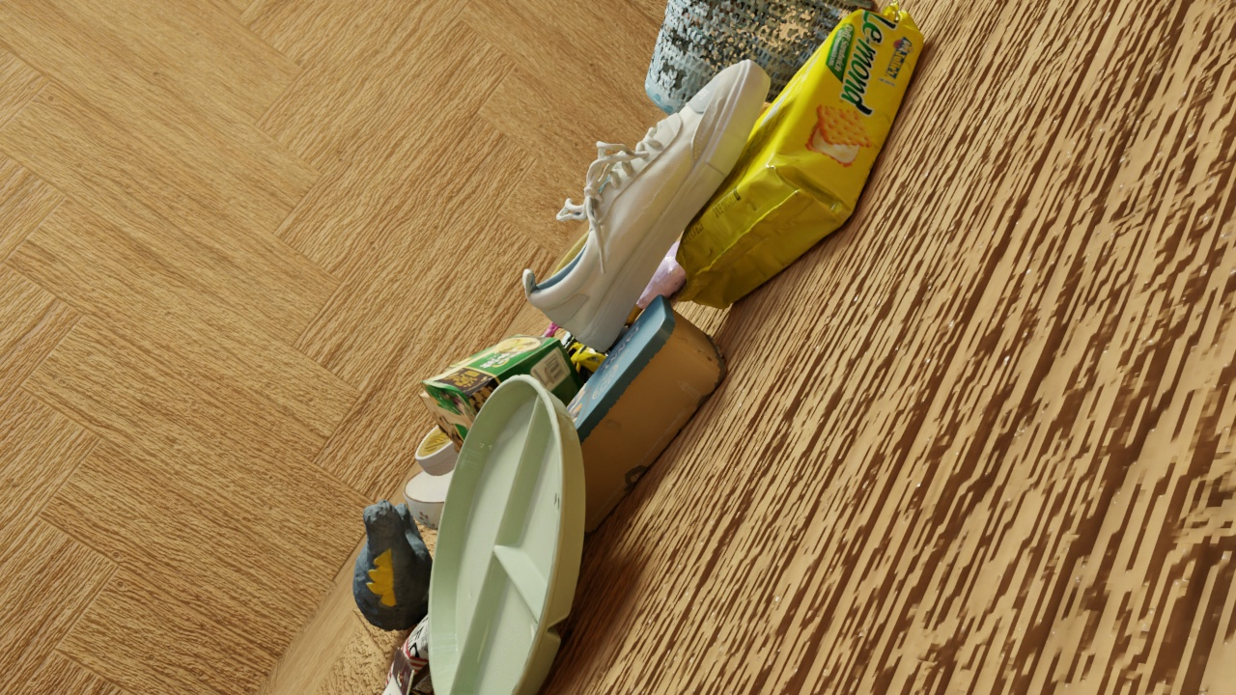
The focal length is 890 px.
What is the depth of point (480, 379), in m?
0.69
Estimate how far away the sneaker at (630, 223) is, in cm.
65.9
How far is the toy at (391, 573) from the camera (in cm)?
98.9
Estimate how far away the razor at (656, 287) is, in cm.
96.1
